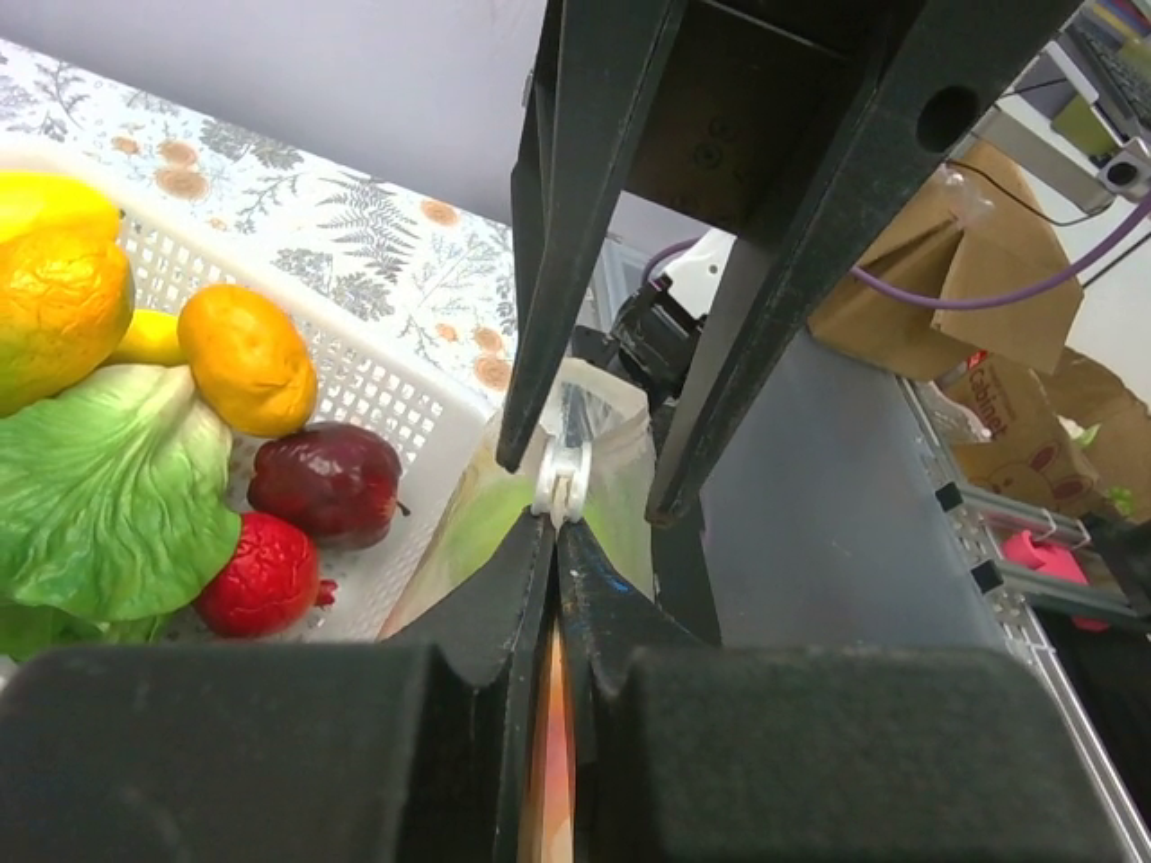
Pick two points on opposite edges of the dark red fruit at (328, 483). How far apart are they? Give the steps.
Physical span ≈ 8.1 cm
Endpoints: (254, 467), (396, 498)
Apparent span = √((396 − 254)² + (498 − 467)²) = 145 px
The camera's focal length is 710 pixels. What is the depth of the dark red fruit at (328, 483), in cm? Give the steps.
Distance from the camera = focal length × physical span / apparent span = 710 × 8.1 / 145 = 39.7 cm
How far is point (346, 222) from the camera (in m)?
0.65
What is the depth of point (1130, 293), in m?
2.29
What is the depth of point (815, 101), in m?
0.14
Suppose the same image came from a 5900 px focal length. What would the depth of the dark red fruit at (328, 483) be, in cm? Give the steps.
Distance from the camera = focal length × physical span / apparent span = 5900 × 8.1 / 145 = 329.6 cm
